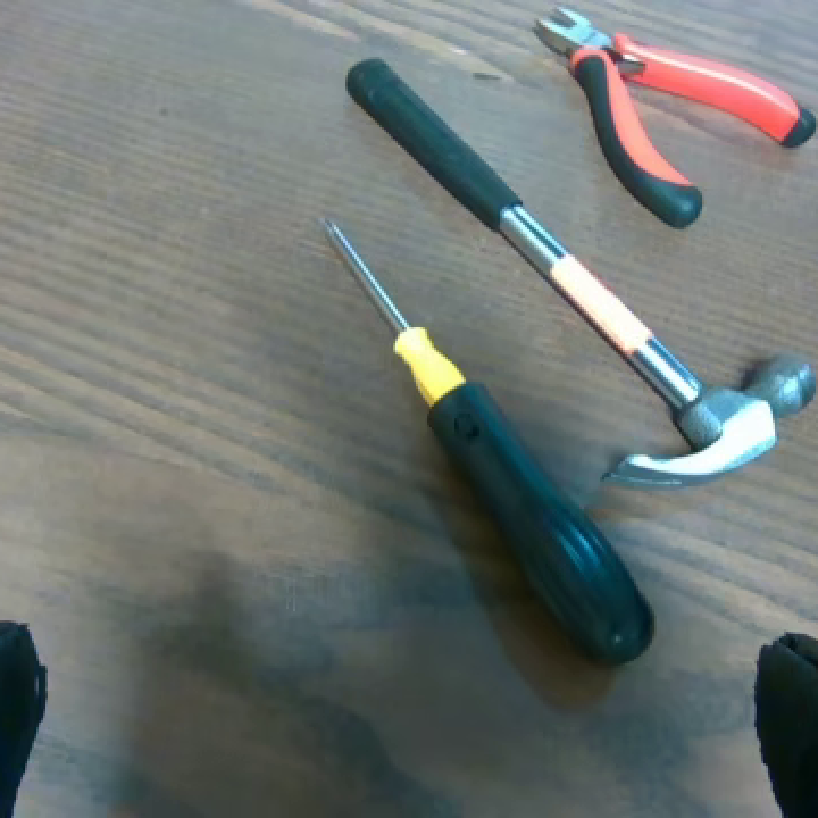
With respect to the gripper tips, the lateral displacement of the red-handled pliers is 8 centimeters to the right.
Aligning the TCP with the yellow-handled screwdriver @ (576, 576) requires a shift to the right.
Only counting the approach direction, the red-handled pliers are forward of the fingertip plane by 23 centimeters.
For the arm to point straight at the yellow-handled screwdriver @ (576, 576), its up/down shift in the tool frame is 4 centimeters down.
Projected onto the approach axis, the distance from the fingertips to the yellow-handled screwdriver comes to 6 centimeters.
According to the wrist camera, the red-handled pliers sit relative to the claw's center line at 7 centimeters up.
